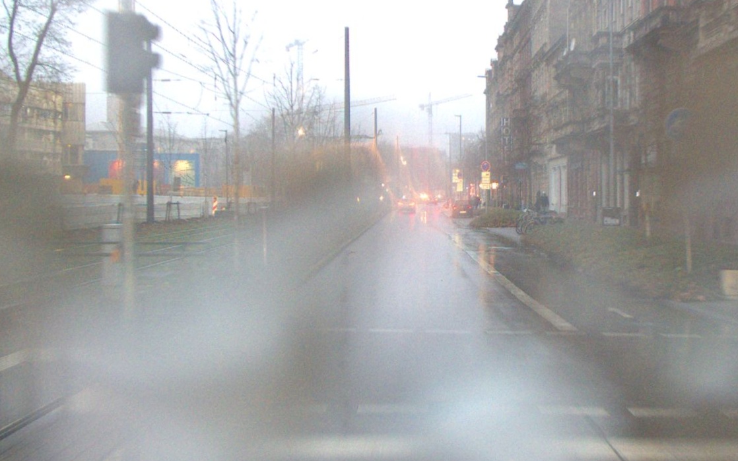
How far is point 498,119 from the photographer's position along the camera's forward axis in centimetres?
6440

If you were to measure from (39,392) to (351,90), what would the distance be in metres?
48.0

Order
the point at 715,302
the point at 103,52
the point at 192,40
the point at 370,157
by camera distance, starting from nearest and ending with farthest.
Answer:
the point at 103,52
the point at 715,302
the point at 192,40
the point at 370,157

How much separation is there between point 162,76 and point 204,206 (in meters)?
64.3

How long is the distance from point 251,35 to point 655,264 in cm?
883

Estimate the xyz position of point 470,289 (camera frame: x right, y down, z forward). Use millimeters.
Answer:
(6235, 3449, 64731)

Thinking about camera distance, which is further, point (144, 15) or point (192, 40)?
point (192, 40)

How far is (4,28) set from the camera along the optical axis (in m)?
66.9

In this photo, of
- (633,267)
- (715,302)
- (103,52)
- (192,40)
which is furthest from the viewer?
(633,267)

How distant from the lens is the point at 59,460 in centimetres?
643

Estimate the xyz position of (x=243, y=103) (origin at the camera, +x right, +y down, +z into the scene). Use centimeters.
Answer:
(-234, -228, 2024)

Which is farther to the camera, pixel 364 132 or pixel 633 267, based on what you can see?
pixel 364 132

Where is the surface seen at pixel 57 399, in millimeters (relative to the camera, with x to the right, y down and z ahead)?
(-2068, 1072, 7314)

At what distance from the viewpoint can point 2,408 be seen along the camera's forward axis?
633 cm

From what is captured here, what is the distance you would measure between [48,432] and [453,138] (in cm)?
5861

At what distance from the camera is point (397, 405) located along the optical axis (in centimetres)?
807

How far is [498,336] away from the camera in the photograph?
64.4 metres

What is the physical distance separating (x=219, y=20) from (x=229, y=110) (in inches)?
62.9

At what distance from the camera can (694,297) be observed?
1709 centimetres

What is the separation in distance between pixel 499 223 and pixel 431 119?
9366 mm

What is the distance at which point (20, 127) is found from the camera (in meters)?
68.4

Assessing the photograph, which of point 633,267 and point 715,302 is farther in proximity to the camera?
point 633,267

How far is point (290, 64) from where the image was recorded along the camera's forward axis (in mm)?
29836
